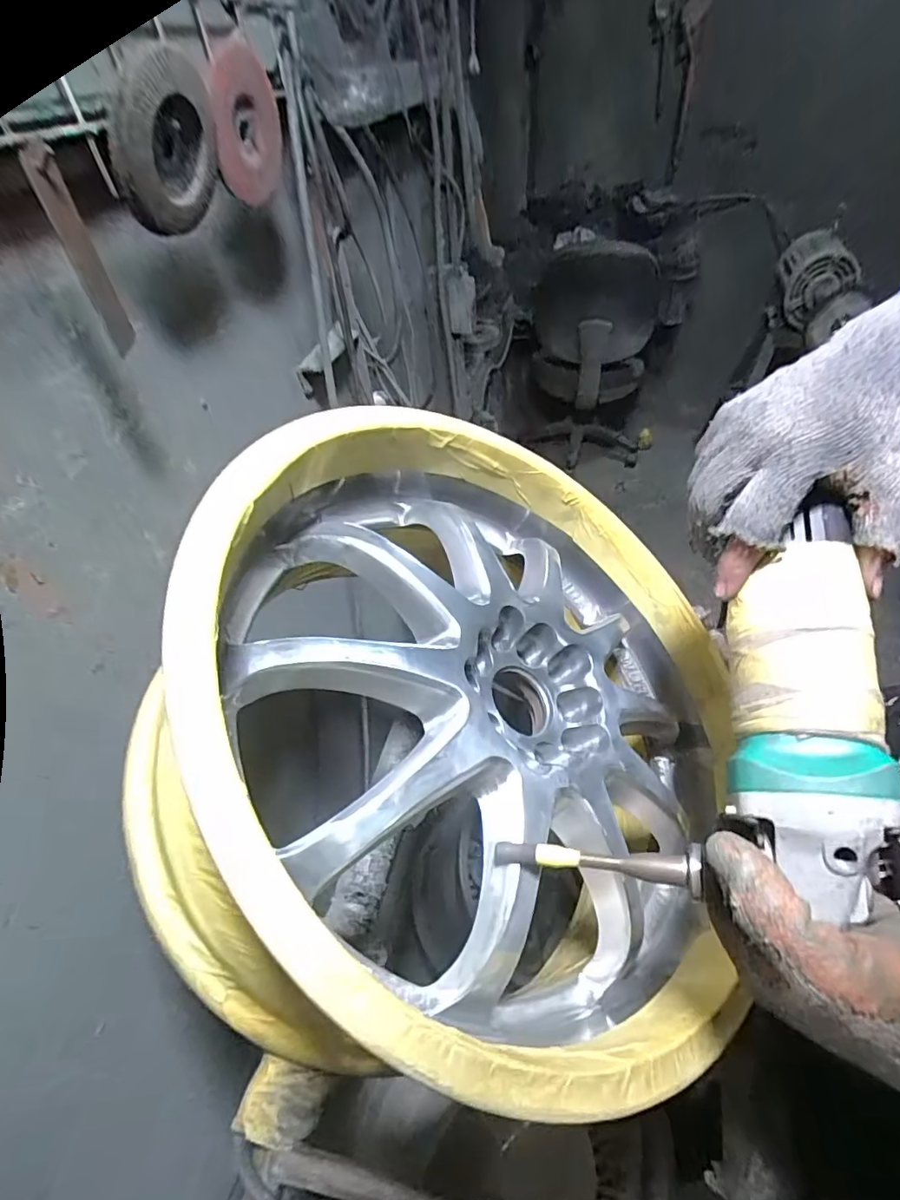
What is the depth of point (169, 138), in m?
0.353
